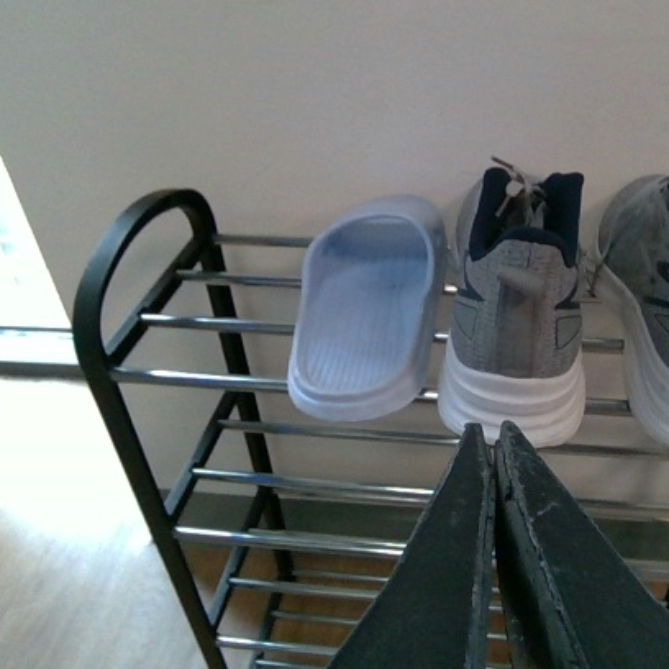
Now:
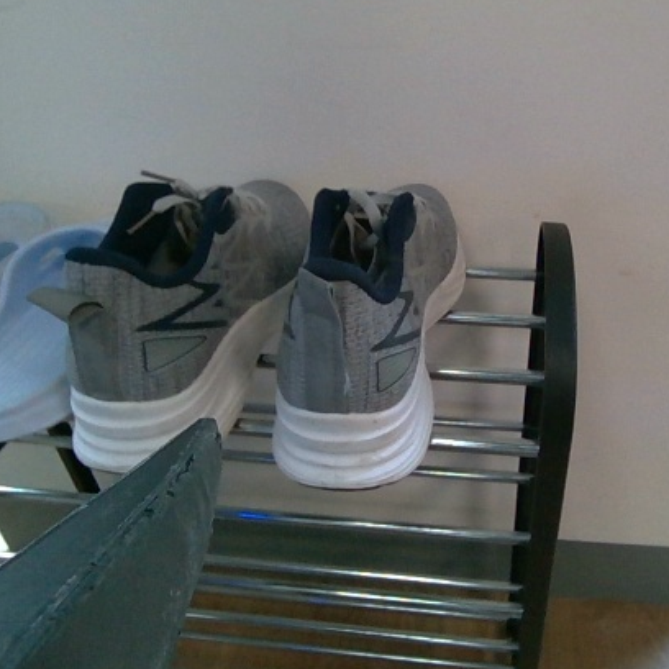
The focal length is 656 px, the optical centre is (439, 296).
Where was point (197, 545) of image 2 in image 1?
on the gripper
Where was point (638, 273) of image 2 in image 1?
hidden
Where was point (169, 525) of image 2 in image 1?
on the gripper
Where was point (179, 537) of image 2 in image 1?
on the gripper
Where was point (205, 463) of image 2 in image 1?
on the gripper
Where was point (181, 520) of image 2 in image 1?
on the gripper
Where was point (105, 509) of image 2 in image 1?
on the gripper
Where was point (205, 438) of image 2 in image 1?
on the gripper
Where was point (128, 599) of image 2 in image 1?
on the gripper
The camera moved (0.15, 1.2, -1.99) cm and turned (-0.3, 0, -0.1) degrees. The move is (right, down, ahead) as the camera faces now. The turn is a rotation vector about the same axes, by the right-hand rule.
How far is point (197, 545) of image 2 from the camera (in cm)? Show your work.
Same point in image 1: it moves with the camera, so can't triangulate
Estimated depth ≈ 9.1 cm
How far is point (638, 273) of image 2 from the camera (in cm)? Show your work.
Same point in image 1: hidden, so can't triangulate
Estimated depth ≈ 56.7 cm
